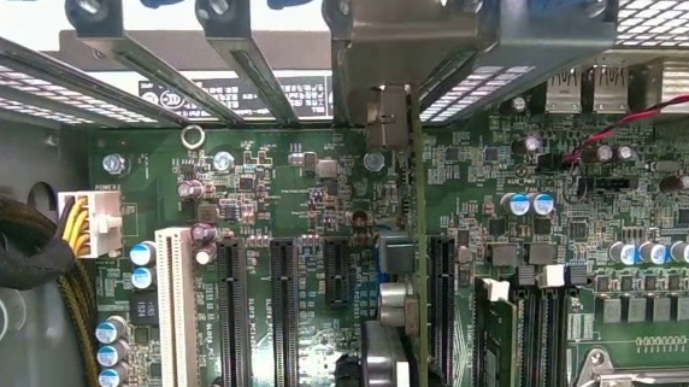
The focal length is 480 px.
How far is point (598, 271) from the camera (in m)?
0.19
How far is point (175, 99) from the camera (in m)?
0.14
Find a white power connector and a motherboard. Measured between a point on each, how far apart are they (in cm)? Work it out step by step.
White power connector: at (104, 203), depth ~ 16.9 cm
Motherboard: at (586, 279), depth ~ 17.6 cm
Offset across the image ~ 17.8 cm
Depth offset = 17.6 - 16.9 = 0.7 cm
Total distance = sqrt(offset across the image**2 + depth offset**2) = sqrt(17.8**2 + 0.7**2) = 17.8 cm
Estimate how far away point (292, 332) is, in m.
0.19
